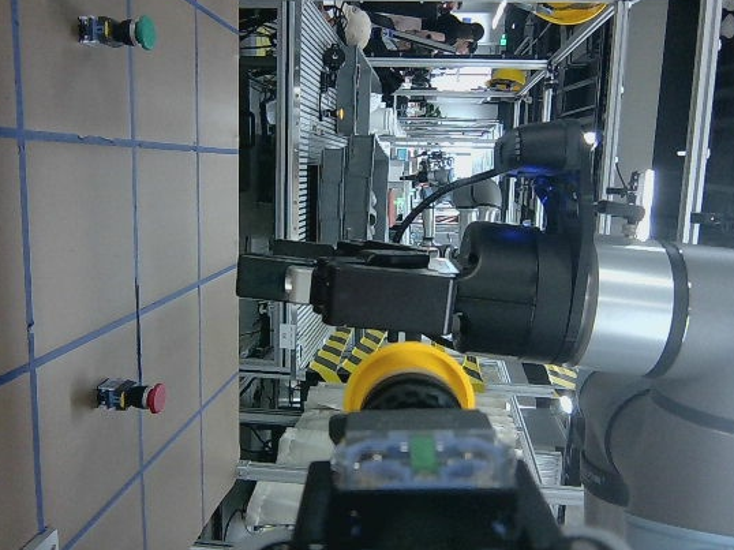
1. Give an estimate of the distance between pixel (497, 509) and pixel (255, 273). I need it in inches.
7.9
2. Checking: how far is pixel (497, 509) from my camera right now in inches?
4.9
3. Taking pixel (109, 330) as the closer one, how much farther is pixel (223, 232) in inches?
16.8
4. Can you tell me which is farther away, pixel (512, 258) or pixel (148, 534)?
pixel (148, 534)
5. What's the camera's distance to pixel (255, 273) in inches?
11.9
6. Find the distance between pixel (614, 240) and the camera. I need it in inches.
13.3
